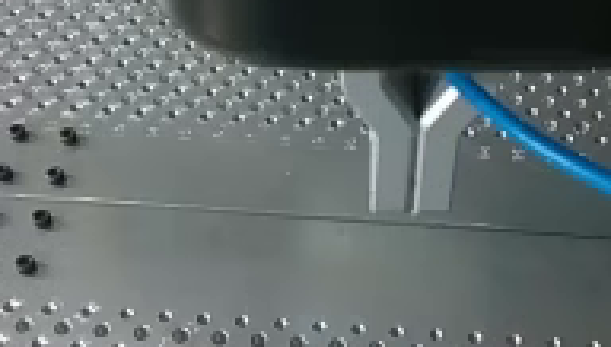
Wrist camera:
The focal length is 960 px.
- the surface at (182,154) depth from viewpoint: 22.5 in.
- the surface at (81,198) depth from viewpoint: 21.7 in.
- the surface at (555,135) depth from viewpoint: 22.8 in.
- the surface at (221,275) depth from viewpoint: 20.5 in.
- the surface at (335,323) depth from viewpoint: 19.7 in.
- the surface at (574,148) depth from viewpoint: 22.6 in.
